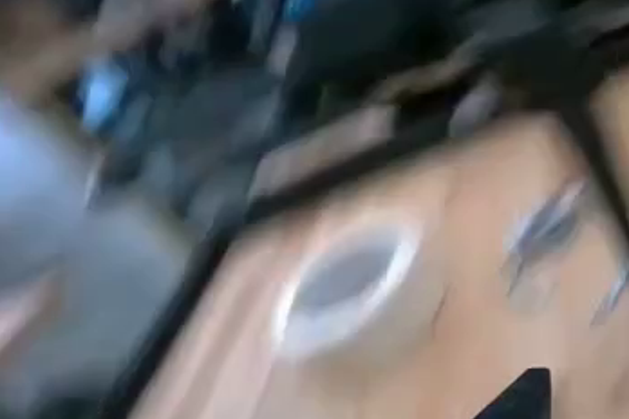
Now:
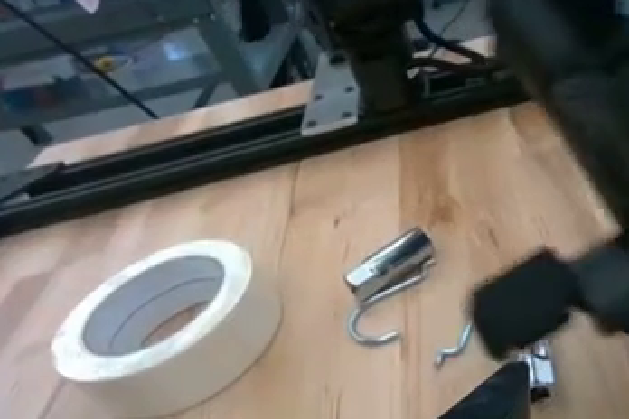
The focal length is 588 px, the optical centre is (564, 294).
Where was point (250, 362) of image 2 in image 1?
[426, 324]
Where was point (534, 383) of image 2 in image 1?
out of view
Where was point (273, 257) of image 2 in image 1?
[441, 238]
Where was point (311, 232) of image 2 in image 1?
[474, 206]
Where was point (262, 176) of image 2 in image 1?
[430, 162]
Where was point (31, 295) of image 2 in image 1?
[260, 281]
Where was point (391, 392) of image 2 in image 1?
[552, 346]
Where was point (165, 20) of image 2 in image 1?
hidden
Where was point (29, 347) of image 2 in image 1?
[260, 323]
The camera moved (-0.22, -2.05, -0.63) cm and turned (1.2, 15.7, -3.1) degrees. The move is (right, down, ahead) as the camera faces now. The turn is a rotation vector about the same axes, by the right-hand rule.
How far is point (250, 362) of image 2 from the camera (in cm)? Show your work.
In image 1: (426, 324)
Lens distortion: small
Without the rotation = (426, 324) rotated by (-1.2, -15.7, 3.1) degrees = (237, 327)
Disparity in y = 327 - 362 = -35 px
Pixels from centre = 327 - 294 = 33 px
Depth = (focal length * move down - pixels from centre * move ahead) / disparity = (588 * (-2.05) - 33 * (-0.63)) / (-35) = (-1205.4 - (-20.79)) / (-35) = -1184.61 / (-35) = 33.8 cm
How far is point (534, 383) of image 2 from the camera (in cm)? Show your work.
In image 1: out of view, so can't triangulate
Estimated depth: about 28.2 cm
